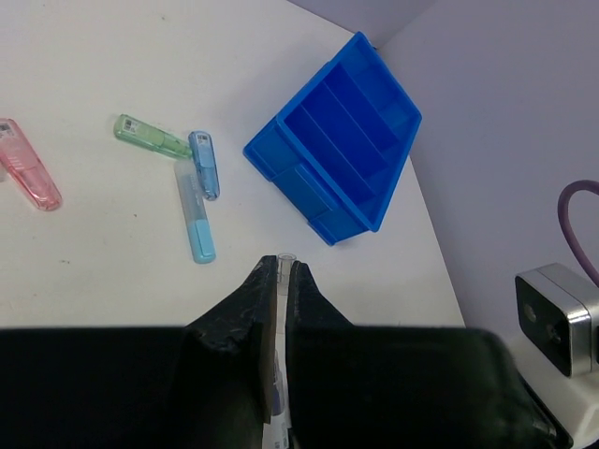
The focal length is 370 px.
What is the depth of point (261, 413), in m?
0.085
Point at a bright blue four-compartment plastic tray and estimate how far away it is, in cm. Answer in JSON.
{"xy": [333, 150], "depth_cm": 52.9}
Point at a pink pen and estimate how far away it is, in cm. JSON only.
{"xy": [20, 159], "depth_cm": 30.5}
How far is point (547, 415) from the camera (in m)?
0.176
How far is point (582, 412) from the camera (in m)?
0.166
